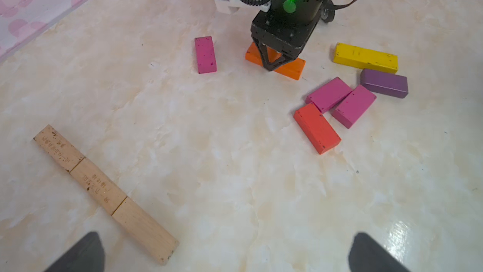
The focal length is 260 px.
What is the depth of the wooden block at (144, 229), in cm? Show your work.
Physical size ≈ 7.6 cm
Edges: (119, 206), (171, 254)
Apparent size = √((171 - 119)² + (254 - 206)²) = 71 px
Distance = focal length × physical size / apparent size = 260 × 7.6 / 71 = 27.8 cm
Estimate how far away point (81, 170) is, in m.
0.310
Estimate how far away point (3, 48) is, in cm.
45.0
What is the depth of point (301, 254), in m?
0.274
